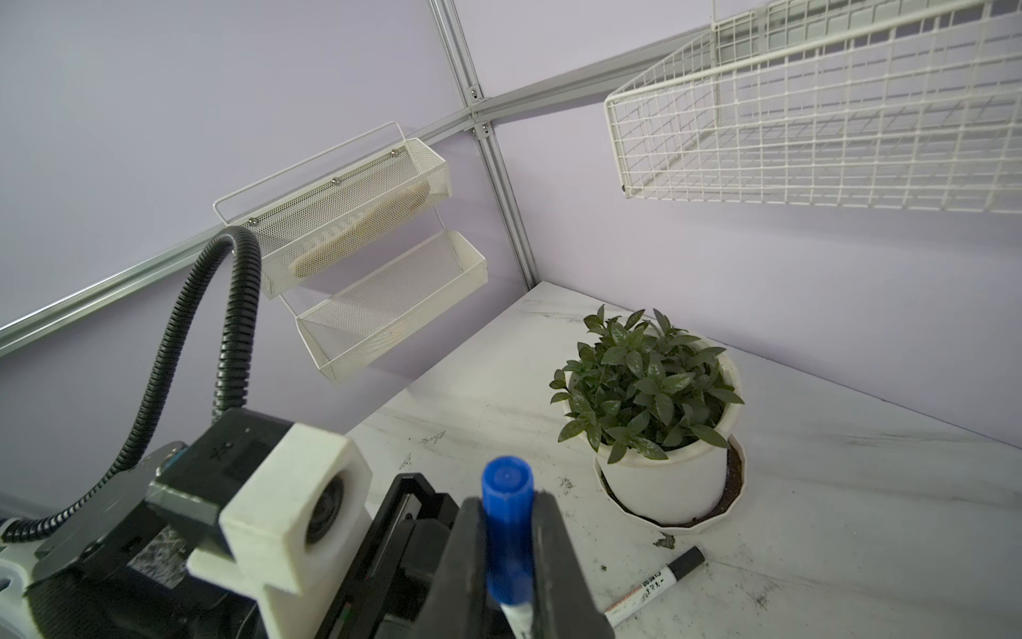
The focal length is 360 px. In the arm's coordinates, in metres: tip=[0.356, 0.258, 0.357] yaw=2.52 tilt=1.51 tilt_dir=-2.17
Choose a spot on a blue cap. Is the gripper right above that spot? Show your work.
Blue cap: at (509, 473)
Spot straight below the gripper: (500, 514)
Error right in the image ~ 0.008 m
Error up in the image ~ -0.001 m
Image right, in the arm's axes = (cos(yaw), sin(yaw)) = (cos(2.52), sin(2.52)) = (-0.813, 0.582)
Image up, in the arm's axes = (-sin(yaw), cos(yaw)) = (-0.582, -0.813)
Move = error right * image right + error up * image up = 0.008 * (-0.813, 0.582) + (-0.001) * (-0.582, -0.813) = (-0.006, 0.005) m
Goal = tip + move = (0.356, 0.258) + (-0.006, 0.005) = (0.350, 0.263) m
Length of the move = sqrt((-0.006)**2 + 0.005**2) = 0.008 m
Lined up (within 0.02 m)? 0.008 < 0.02, so yes
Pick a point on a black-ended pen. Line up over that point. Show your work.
Black-ended pen: at (668, 575)
Spot straight below the gripper: (500, 514)
Error right in the image ~ 0.054 m
Error up in the image ~ 0.116 m, ignoring height (the point only appears below the landing spot because of the viewpoint)
Image right, in the arm's axes = (cos(yaw), sin(yaw)) = (cos(2.52), sin(2.52)) = (-0.813, 0.582)
Image up, in the arm's axes = (-sin(yaw), cos(yaw)) = (-0.582, -0.813)
Move = error right * image right + error up * image up = 0.054 * (-0.813, 0.582) + 0.116 * (-0.582, -0.813) = (-0.111, -0.063) m
Goal = tip + move = (0.356, 0.258) + (-0.111, -0.063) = (0.245, 0.195) m
Length of the move = sqrt((-0.111)**2 + (-0.063)**2) = 0.128 m
Already lined up (within 0.02 m)? 0.128 >= 0.02, so no
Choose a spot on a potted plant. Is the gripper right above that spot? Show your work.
Potted plant: at (651, 389)
Spot straight below the gripper: (500, 514)
Error right in the image ~ 0.078 m
Error up in the image ~ 0.158 m
Image right, in the arm's axes = (cos(yaw), sin(yaw)) = (cos(2.52), sin(2.52)) = (-0.813, 0.582)
Image up, in the arm's axes = (-sin(yaw), cos(yaw)) = (-0.582, -0.813)
Move = error right * image right + error up * image up = 0.078 * (-0.813, 0.582) + 0.158 * (-0.582, -0.813) = (-0.155, -0.083) m
Goal = tip + move = (0.356, 0.258) + (-0.155, -0.083) = (0.201, 0.175) m
Length of the move = sqrt((-0.155)**2 + (-0.083)**2) = 0.176 m
Lined up (within 0.02 m)? 0.176 >= 0.02, so no
